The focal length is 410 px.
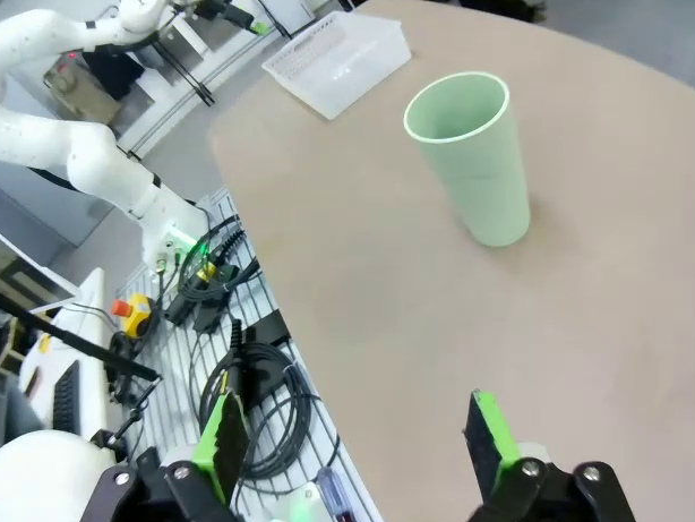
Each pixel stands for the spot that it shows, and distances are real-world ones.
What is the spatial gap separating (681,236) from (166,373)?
878 millimetres

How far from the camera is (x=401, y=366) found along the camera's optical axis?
0.380 metres

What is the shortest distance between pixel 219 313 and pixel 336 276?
1.273 ft

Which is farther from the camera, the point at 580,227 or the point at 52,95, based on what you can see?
the point at 52,95

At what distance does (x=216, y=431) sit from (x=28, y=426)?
3.483ft

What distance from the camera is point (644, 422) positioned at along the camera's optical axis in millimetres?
241

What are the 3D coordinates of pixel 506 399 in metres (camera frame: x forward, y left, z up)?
(0.314, -0.133, -0.115)

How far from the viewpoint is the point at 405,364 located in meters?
0.380

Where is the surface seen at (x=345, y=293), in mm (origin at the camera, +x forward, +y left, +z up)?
(463, 2, -37)

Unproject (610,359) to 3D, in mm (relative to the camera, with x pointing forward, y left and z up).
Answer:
(283, -216, -79)

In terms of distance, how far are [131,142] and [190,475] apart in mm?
4352

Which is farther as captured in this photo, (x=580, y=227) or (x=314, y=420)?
(x=314, y=420)

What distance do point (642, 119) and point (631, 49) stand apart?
69.53 inches

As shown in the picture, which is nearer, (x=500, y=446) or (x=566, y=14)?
(x=500, y=446)

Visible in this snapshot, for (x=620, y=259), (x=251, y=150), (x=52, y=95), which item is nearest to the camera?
(x=620, y=259)

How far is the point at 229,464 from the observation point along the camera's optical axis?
113mm

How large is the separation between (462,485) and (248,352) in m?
0.453

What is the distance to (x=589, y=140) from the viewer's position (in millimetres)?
400

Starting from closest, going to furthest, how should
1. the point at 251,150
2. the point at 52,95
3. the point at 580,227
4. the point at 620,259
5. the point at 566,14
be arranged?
1. the point at 620,259
2. the point at 580,227
3. the point at 251,150
4. the point at 566,14
5. the point at 52,95

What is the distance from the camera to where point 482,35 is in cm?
60.8

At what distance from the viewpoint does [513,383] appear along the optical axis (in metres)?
0.318

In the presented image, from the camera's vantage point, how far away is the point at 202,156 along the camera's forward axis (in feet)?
9.705

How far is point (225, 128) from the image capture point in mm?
909
